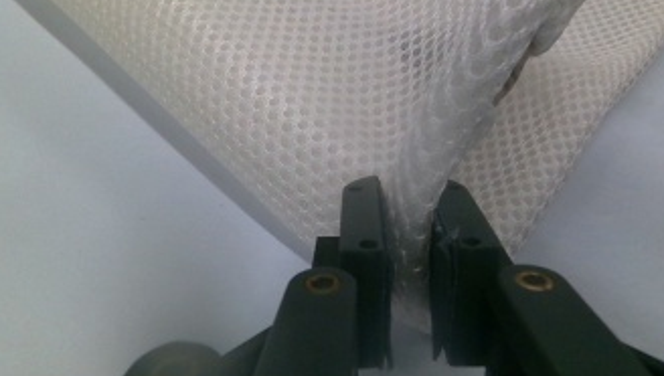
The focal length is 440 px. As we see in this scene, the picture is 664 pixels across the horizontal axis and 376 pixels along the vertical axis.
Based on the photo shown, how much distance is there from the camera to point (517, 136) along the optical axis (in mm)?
132

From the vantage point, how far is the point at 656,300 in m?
0.114

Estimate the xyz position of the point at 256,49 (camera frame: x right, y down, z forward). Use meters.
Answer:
(-0.023, -0.043, 0.137)

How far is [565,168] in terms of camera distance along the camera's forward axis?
125 mm

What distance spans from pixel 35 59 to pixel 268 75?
96 millimetres

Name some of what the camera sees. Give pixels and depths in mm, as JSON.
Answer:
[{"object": "cloth", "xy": [339, 67], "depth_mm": 144}]

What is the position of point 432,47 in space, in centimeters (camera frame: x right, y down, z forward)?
(3.5, -4.9, 15.0)

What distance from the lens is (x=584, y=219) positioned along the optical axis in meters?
0.129

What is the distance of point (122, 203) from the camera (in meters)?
0.131

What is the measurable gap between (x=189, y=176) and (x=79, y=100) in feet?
0.172

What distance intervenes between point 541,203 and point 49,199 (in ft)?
0.458

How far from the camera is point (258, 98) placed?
0.121m

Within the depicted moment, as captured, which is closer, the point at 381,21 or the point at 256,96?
the point at 256,96

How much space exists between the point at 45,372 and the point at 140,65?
9.3 centimetres

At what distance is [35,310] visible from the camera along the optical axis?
0.374 ft

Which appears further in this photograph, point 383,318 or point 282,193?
point 282,193

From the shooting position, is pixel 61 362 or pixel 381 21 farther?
pixel 381 21

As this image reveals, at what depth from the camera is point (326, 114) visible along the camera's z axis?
123 millimetres
